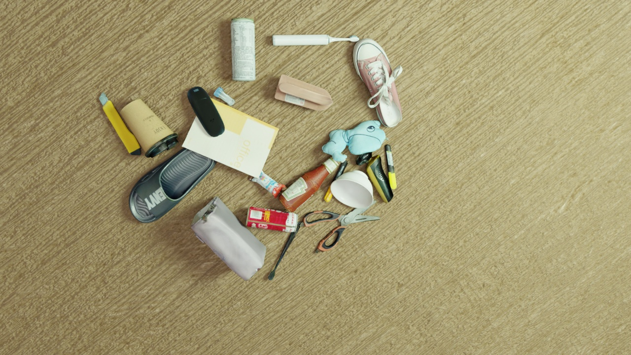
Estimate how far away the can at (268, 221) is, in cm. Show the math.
Edges: (247, 216), (297, 223)
Real span across the line of sight ≈ 13.6 cm
Apparent span = √((297 - 247)² + (223 - 216)²) = 50 px
Focal length ≈ 450 px
Distance = focal length · real span / apparent span = 450 · 13.6 / 50 = 122.4 cm
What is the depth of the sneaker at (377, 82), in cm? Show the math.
Edges: (365, 38), (396, 125)
Real span across the line of sight ≈ 23.7 cm
Apparent span = √((396 - 365)² + (125 - 38)²) = 92 px
Distance = focal length · real span / apparent span = 450 · 23.7 / 92 = 115.9 cm
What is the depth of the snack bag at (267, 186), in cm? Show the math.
Edges: (251, 177), (277, 196)
Real span across the line of sight ≈ 8.5 cm
Apparent span = √((277 - 251)² + (196 - 177)²) = 32 px
Distance = focal length · real span / apparent span = 450 · 8.5 / 32 = 119.5 cm
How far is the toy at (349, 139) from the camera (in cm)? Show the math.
Edges: (322, 151), (383, 131)
Real span across the line of sight ≈ 16.7 cm
Apparent span = √((383 - 322)² + (151 - 131)²) = 64 px
Distance = focal length · real span / apparent span = 450 · 16.7 / 64 = 117.4 cm
